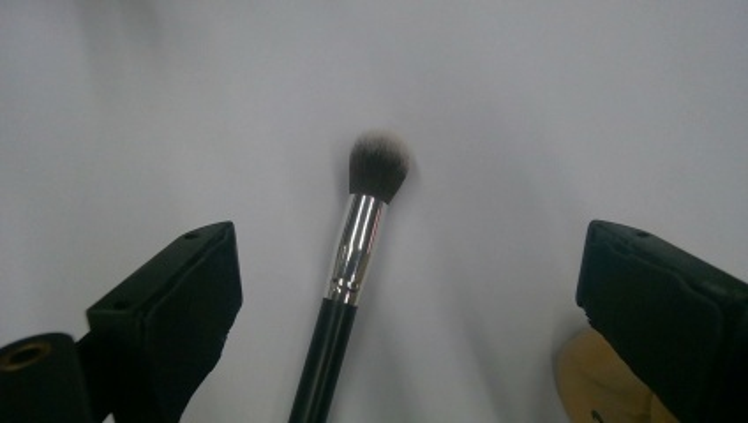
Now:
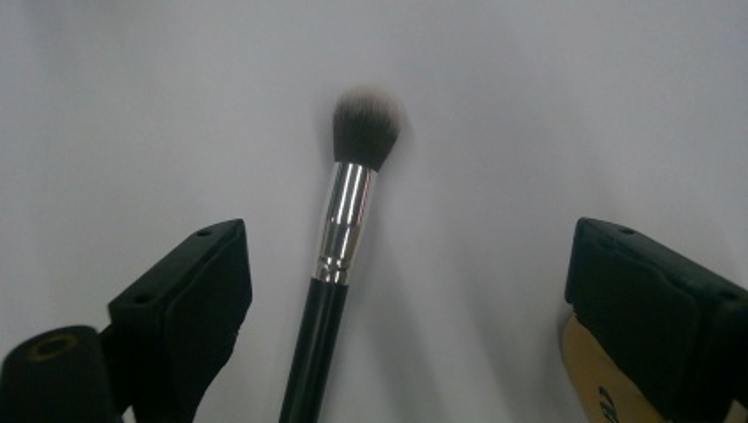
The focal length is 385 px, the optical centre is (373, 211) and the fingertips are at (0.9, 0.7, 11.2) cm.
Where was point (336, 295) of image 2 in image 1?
[345, 314]
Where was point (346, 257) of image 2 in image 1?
[357, 280]
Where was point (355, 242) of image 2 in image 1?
[365, 266]
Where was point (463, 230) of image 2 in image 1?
[463, 262]
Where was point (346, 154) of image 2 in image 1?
[361, 186]
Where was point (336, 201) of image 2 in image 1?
[349, 229]
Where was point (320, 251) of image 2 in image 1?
[332, 273]
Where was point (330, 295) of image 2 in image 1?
[340, 314]
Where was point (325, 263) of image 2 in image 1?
[337, 284]
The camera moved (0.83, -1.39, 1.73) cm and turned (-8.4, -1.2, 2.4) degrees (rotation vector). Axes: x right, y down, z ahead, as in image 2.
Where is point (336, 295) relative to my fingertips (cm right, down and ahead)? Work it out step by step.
Same point in image 1: (345, 314)
Lens distortion: small
Without the rotation = (345, 314) rotated by (8.4, 1.2, -2.4) degrees = (357, 256)
Disparity in y = 256 − 295 = -39 px
Pixels from centre = 256 − 211 = 45 px
Depth = (focal length × move down − pixels from centre × move ahead) ÷ disparity = (385 × (-1.39) − 45 × 1.73) ÷ (-39) = (-535.15 − 77.85) ÷ (-39) = -613 ÷ (-39) = 15.7 cm
Right of the camera = (x − centre x) × depth ÷ focal length = (336 − 373) × 15.7 ÷ 385 = -1.5 cm
Down from the camera = (y − centre y) × depth ÷ focal length = (295 − 211) × 15.7 ÷ 385 = 3.4 cm
Offset = (right, down, depth) − fingertips = (-1.5, 3.4, 15.7) − (0.9, 0.7, 11.2) = (-2.4, 2.7, 4.5) cm
Is that point where the fingertips would close? no
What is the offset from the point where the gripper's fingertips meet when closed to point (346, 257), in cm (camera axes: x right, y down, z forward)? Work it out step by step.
Same point in image 1: (357, 280)
Lens distortion: small
Without the rotation = (357, 280) rotated by (8.4, 1.2, -2.4) degrees = (367, 223)
Disparity in y = 223 − 257 = -34 px
Pixels from centre = 223 − 211 = 12 px
Depth = (focal length × move down − pixels from centre × move ahead) ÷ disparity = (385 × (-1.39) − 12 × 1.73) ÷ (-34) = (-535.15 − 20.76) ÷ (-34) = -555.91 ÷ (-34) = 16.4 cm
Right of the camera = (x − centre x) × depth ÷ focal length = (346 − 373) × 16.4 ÷ 385 = -1.2 cm
Down from the camera = (y − centre y) × depth ÷ focal length = (257 − 211) × 16.4 ÷ 385 = 2.0 cm
Offset = (right, down, depth) − fingertips = (-1.2, 2.0, 16.4) − (0.9, 0.7, 11.2) = (-2.1, 1.3, 5.2) cm
Is that point where the fingertips would close? no
